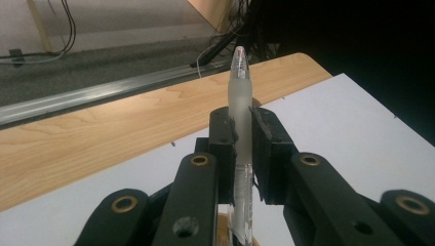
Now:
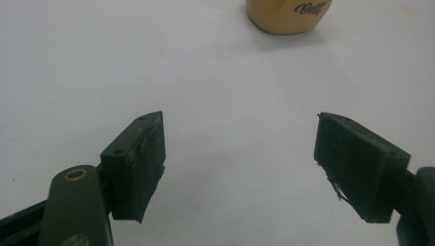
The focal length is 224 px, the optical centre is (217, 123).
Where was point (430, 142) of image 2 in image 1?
out of view
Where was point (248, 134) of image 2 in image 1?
out of view
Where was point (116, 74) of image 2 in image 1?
out of view
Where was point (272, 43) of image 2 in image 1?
out of view
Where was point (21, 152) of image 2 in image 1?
out of view
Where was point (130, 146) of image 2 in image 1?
on the gripper
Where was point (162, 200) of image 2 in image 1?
out of view
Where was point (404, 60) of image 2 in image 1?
out of view
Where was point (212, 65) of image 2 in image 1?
out of view
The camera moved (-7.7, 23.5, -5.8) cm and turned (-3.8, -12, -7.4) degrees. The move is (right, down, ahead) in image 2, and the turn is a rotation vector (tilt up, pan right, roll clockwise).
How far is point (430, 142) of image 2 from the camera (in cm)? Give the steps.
Match in image 1: out of view, so can't triangulate
Estimated depth ≈ 18.7 cm
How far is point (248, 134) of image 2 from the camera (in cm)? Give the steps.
Match in image 1: out of view, so can't triangulate
Estimated depth ≈ 16.3 cm
